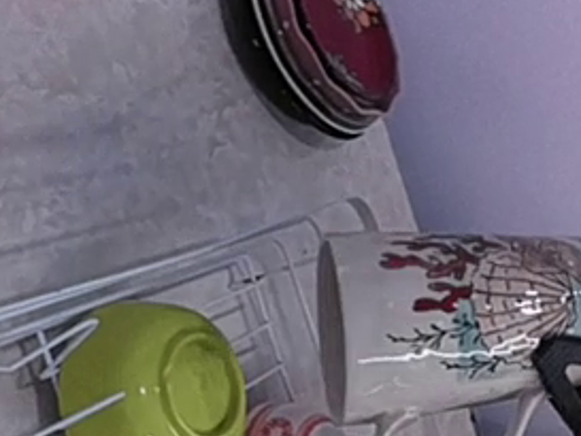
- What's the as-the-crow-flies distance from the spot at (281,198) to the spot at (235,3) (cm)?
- 18.3 cm
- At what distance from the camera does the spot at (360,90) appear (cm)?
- 66.6 cm
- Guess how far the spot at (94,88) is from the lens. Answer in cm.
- 47.9 cm
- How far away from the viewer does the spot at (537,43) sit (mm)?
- 812 mm
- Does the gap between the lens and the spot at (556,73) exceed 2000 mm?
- No
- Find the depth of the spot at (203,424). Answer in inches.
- 14.6 in
